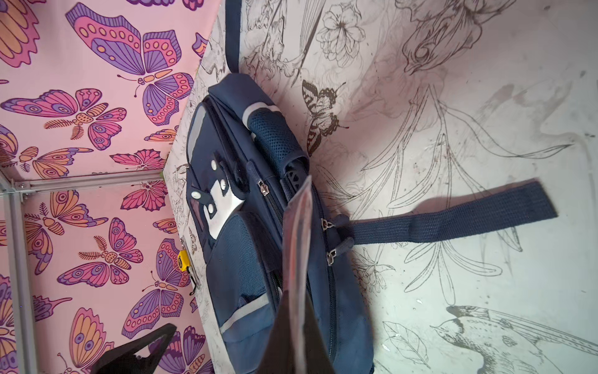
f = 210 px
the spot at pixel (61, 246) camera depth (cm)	65
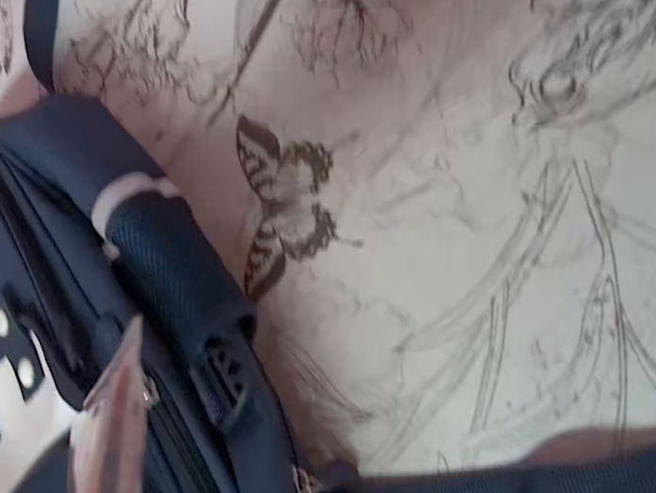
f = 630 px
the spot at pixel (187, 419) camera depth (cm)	28
